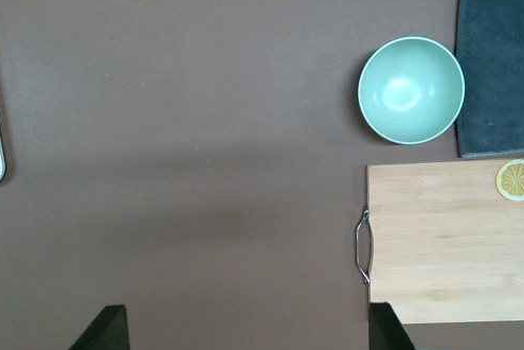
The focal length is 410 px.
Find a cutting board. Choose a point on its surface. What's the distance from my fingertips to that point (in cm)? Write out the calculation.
Where the fingertips would meet: at (249, 310), depth ≈ 16.4 cm
Cutting board: at (456, 248), depth ≈ 57.9 cm
Ahead = object depth - fingertip depth = 57.9 - 16.4 = 41.5 cm
Right of the fingertips ≈ 26.7 cm
Down from the fingertips ≈ 6.5 cm
Straight-line distance = √(ahead² + right² + down²) = √(41.5² + 26.7² + 6.5²) = 49.8 cm
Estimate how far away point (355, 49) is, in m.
0.56
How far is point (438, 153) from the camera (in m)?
0.57
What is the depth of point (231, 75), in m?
0.57
